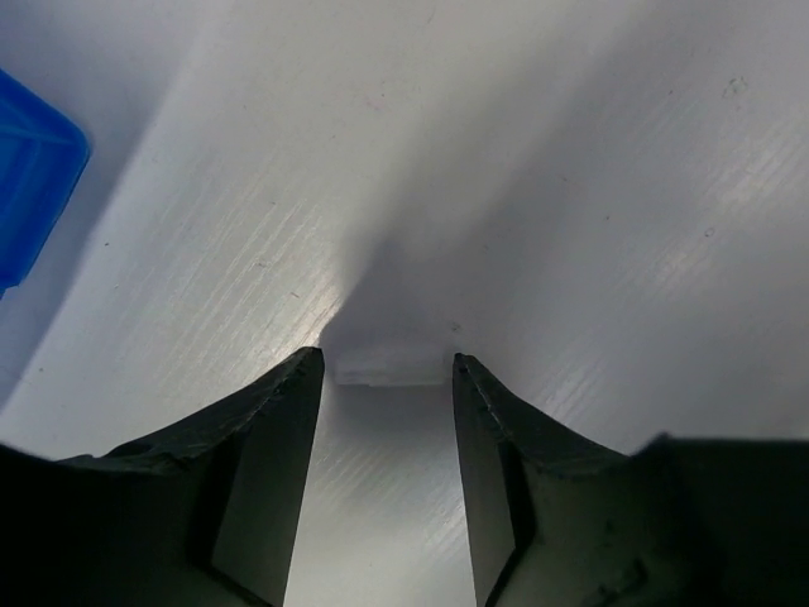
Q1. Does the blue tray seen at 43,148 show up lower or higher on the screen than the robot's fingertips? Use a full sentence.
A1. The blue tray seen at 43,148 is higher in the shot.

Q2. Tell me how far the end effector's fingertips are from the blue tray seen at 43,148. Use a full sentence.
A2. The Euclidean distance from the gripper fingertips to the blue tray seen at 43,148 is 11.4 centimeters.

